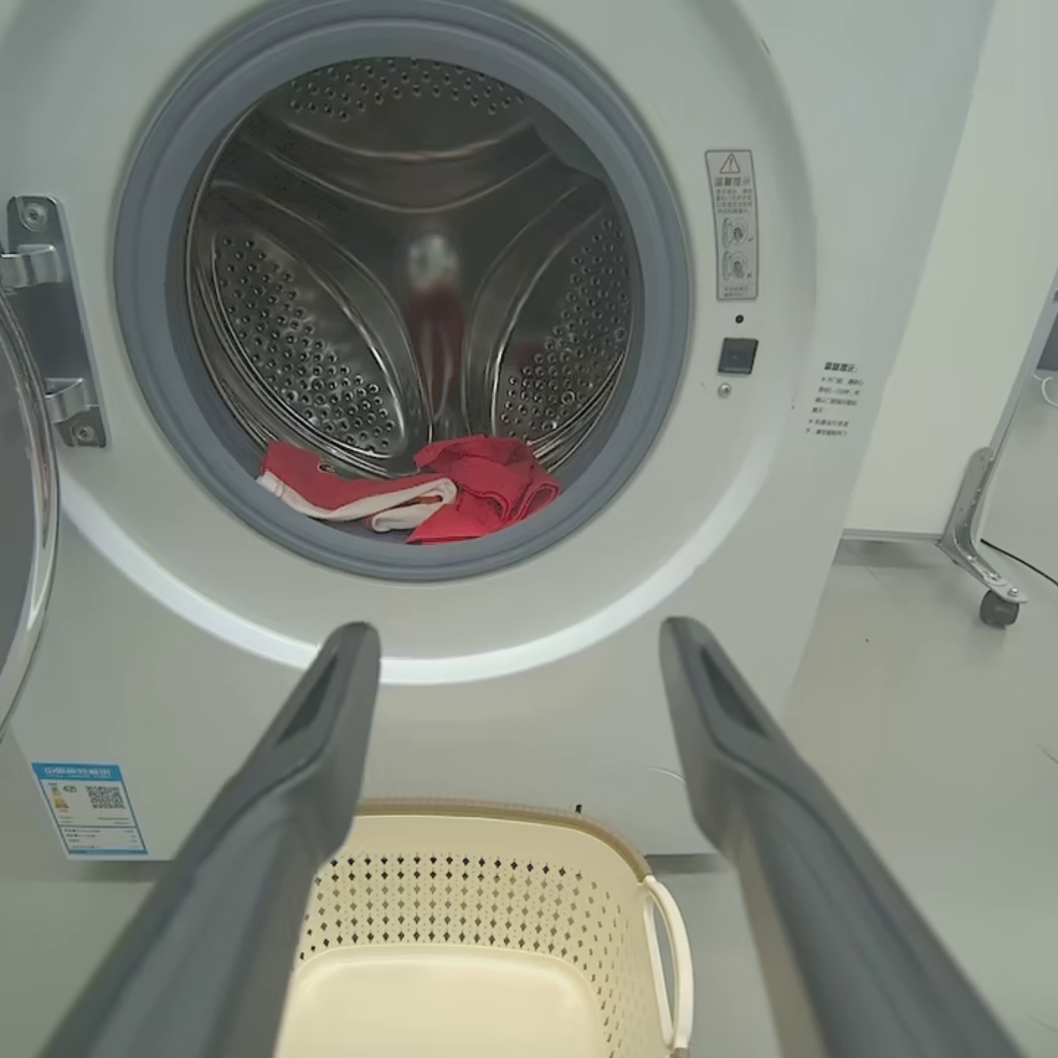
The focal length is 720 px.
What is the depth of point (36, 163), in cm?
34.7
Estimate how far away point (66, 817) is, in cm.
55.0
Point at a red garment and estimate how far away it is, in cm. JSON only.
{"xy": [488, 465], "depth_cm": 47.6}
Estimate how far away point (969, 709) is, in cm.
91.8
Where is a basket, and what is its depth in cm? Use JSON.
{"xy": [476, 945], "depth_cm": 53.0}
